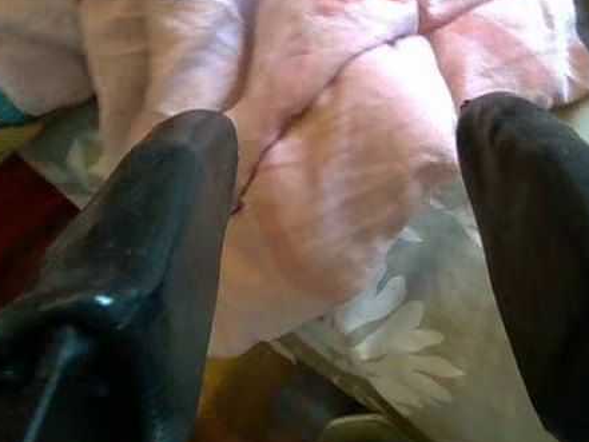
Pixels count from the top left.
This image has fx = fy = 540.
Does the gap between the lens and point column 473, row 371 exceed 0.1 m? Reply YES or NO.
YES
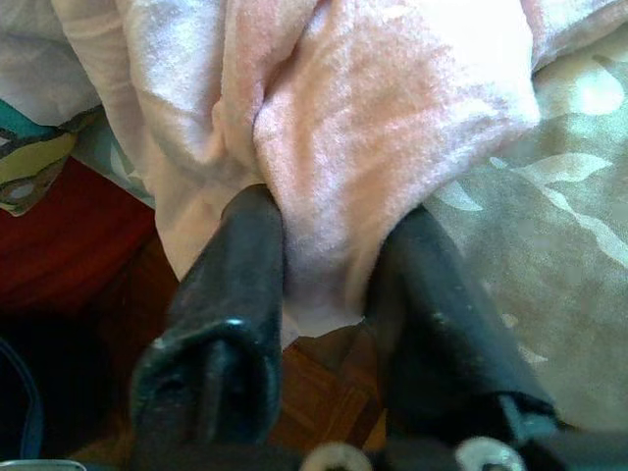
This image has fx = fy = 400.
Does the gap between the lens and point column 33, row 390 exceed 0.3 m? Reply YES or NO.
YES
